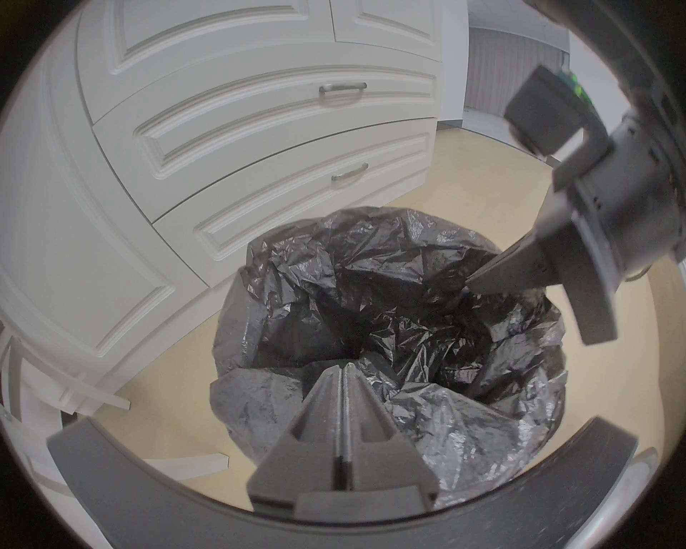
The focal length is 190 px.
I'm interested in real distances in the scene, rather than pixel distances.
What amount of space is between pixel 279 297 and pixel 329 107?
360 mm

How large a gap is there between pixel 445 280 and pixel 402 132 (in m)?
0.475

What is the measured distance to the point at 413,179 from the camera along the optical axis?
600 mm

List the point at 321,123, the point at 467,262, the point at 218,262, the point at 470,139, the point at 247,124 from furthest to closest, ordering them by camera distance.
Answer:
the point at 470,139 > the point at 218,262 > the point at 321,123 > the point at 247,124 > the point at 467,262

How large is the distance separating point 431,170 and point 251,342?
96.5 cm

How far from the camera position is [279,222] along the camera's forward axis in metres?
0.375

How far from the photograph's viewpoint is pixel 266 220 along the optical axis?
35.1 centimetres

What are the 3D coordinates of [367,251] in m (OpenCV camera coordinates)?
(0.022, -0.022, 0.168)

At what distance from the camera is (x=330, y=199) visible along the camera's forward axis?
42.5cm

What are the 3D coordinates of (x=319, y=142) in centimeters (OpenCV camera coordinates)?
(-4.5, -25.8, 31.2)

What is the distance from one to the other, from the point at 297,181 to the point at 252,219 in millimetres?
118

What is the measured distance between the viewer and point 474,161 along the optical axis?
2.758ft

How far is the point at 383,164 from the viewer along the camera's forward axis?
460 mm

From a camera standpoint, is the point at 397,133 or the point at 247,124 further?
the point at 397,133

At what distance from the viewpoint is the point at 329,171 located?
1.222ft

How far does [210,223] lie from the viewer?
0.913 ft

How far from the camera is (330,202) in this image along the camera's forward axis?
1.409ft

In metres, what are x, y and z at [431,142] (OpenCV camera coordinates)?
(0.305, -0.457, 0.518)

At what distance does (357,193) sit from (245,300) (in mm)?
438

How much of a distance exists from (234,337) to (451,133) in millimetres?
2033

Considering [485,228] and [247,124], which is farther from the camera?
[485,228]

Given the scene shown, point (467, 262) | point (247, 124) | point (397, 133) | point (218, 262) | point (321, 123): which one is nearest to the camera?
point (467, 262)

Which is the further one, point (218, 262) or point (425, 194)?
point (425, 194)
